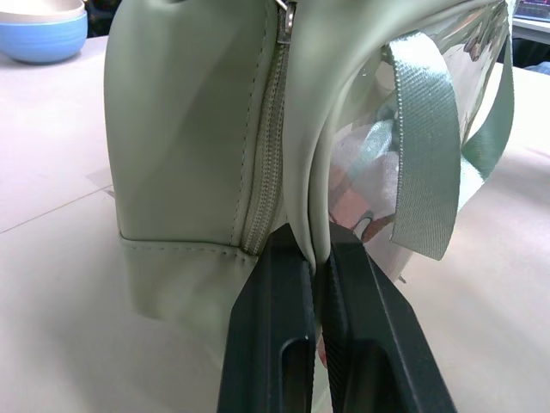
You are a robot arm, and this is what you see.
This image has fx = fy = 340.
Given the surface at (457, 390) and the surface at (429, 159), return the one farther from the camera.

the surface at (457, 390)

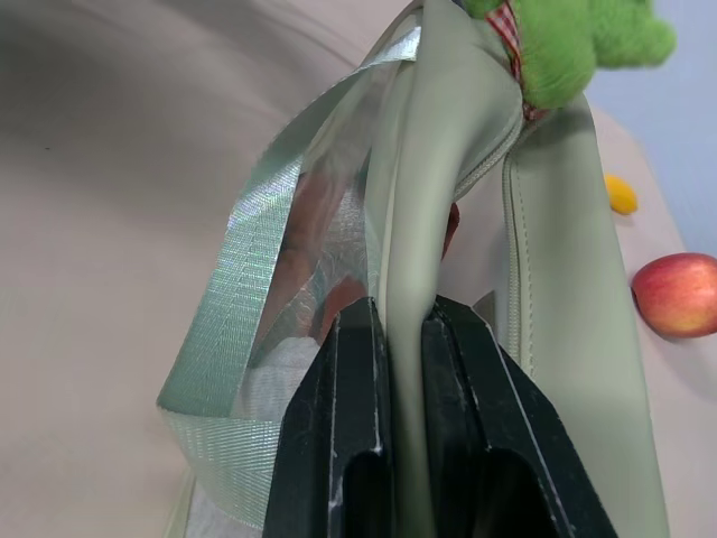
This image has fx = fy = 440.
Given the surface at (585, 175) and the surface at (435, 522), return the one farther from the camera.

the surface at (585, 175)

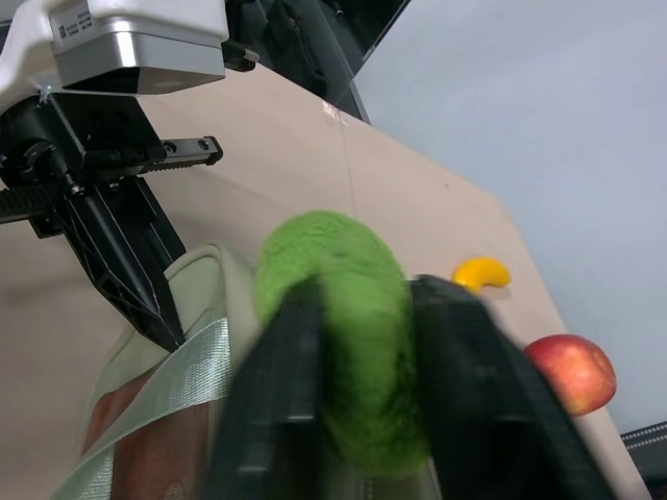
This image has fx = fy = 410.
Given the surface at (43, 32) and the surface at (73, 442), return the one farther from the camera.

the surface at (73, 442)

